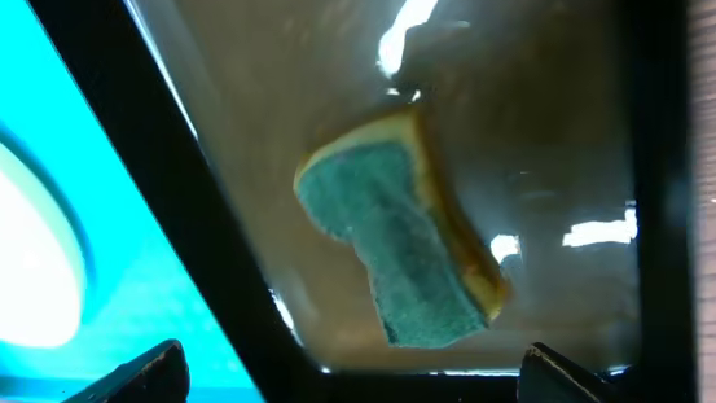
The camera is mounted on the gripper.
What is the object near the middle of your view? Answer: A green-and-yellow sponge
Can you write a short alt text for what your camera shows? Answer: A green-and-yellow sponge lies in a dark-rimmed tray beside a bright blue surface.
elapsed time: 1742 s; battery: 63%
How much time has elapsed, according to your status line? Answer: 1742 s
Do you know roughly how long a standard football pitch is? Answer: A standard football pitch is roughly 105 metres long.
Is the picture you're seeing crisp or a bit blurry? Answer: A bit blurry
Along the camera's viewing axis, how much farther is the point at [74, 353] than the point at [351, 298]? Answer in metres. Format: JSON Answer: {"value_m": 0.119}
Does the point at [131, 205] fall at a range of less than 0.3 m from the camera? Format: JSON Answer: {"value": true}
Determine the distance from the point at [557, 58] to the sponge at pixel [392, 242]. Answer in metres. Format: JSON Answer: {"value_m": 0.094}
